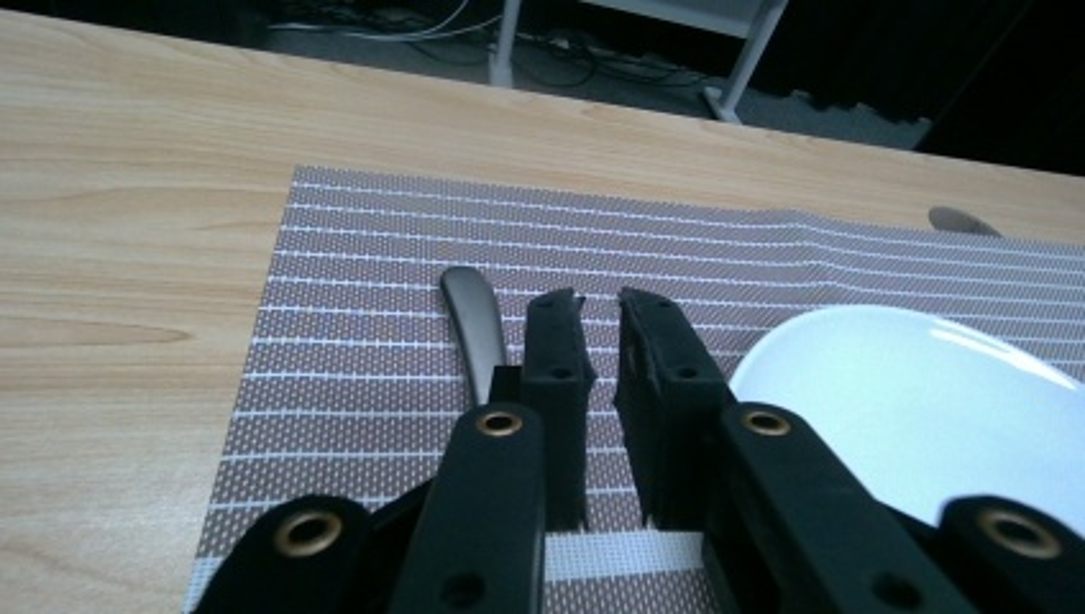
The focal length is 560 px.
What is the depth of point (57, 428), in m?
0.139
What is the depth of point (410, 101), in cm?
27.4
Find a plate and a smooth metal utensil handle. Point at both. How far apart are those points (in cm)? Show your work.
Plate: at (942, 413), depth ~ 20.6 cm
Smooth metal utensil handle: at (464, 287), depth ~ 19.3 cm
Offset across the image ~ 18.3 cm
Depth offset = 20.6 - 19.3 = 1.3 cm
Distance = sqrt(offset across the image**2 + depth offset**2) = sqrt(18.3**2 + 1.3**2) = 18.3 cm
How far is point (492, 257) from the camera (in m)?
0.215
